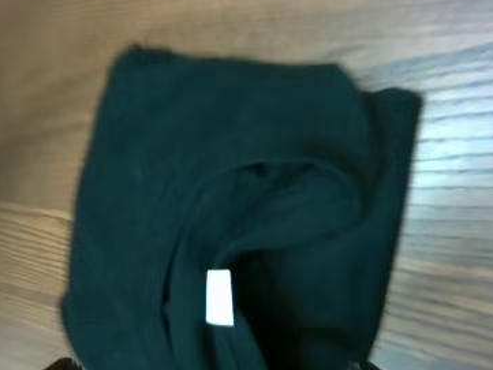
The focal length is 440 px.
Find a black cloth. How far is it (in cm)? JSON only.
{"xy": [247, 167], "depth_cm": 25.0}
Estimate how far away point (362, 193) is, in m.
0.234
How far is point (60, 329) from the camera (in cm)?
37.2
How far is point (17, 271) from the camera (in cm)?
39.4
